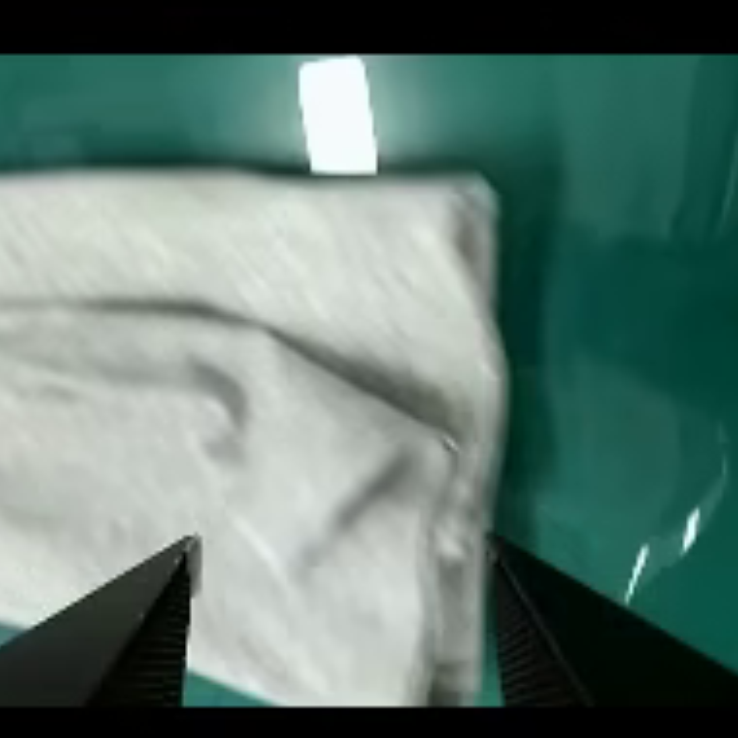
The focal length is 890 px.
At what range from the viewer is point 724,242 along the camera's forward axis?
0.168 metres

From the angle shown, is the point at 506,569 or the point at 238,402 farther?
the point at 238,402

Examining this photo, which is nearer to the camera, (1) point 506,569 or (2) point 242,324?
(1) point 506,569

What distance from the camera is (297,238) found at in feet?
0.629

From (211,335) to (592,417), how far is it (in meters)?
0.086

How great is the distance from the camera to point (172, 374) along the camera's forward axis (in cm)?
21.0

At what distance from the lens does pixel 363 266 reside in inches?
7.43

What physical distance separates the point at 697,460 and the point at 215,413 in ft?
0.343

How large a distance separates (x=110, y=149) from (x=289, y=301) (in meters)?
0.053

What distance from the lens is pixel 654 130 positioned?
16.6cm

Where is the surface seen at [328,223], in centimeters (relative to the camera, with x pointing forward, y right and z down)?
(18.8, -0.9, -3.0)

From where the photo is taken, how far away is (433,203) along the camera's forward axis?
0.180 metres

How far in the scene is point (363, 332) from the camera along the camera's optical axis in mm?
195

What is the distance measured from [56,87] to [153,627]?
12.9 cm

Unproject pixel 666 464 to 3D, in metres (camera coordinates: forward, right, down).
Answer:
(0.185, 0.060, 0.019)

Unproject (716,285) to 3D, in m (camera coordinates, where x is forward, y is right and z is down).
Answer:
(0.171, 0.063, -0.015)

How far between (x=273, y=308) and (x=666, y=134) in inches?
3.35

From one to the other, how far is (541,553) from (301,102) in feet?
0.360

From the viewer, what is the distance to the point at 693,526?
18.8cm

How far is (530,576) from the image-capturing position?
0.144 metres
